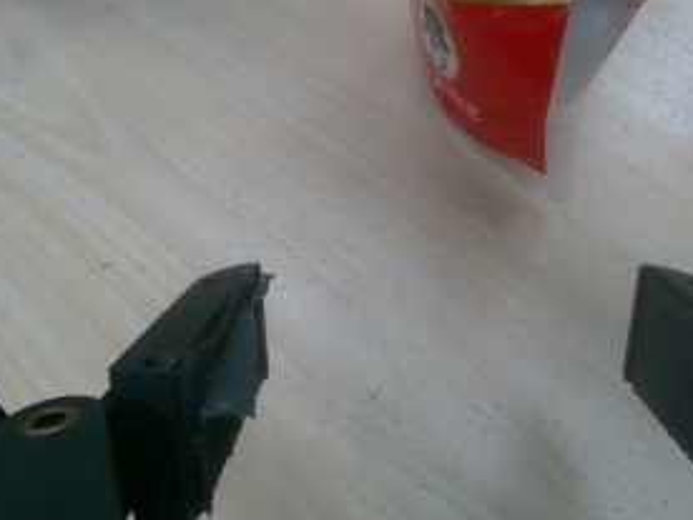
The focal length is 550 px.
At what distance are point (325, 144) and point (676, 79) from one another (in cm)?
12.9

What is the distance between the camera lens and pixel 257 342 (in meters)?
0.09

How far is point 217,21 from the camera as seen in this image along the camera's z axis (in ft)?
0.70

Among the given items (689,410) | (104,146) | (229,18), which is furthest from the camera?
(229,18)

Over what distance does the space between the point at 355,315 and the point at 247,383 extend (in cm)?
6.1

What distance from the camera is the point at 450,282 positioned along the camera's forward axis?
0.15 meters

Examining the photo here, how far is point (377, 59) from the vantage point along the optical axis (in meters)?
0.20

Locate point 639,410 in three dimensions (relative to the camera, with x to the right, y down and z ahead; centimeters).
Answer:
(7.1, 3.7, 12.7)

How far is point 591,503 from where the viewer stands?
11.7 cm

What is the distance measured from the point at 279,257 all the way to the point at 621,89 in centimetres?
13.3

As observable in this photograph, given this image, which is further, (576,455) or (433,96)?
(433,96)

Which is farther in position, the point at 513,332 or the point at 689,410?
the point at 513,332

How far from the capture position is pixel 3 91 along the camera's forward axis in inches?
7.70

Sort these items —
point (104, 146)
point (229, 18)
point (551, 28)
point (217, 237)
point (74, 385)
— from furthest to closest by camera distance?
point (229, 18) → point (104, 146) → point (217, 237) → point (74, 385) → point (551, 28)

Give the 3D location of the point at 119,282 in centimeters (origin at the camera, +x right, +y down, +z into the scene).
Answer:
(-6.1, 0.6, 15.3)

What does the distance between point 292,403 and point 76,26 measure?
17.1 cm

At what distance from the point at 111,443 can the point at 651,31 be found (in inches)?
8.94

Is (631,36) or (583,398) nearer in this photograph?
(583,398)

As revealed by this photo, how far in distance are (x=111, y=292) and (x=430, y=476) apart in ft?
0.31

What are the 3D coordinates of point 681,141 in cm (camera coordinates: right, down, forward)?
(11.1, -3.9, 17.1)

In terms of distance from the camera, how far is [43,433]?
0.06 metres

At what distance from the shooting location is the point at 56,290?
0.15 metres

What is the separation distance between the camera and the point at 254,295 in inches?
3.59
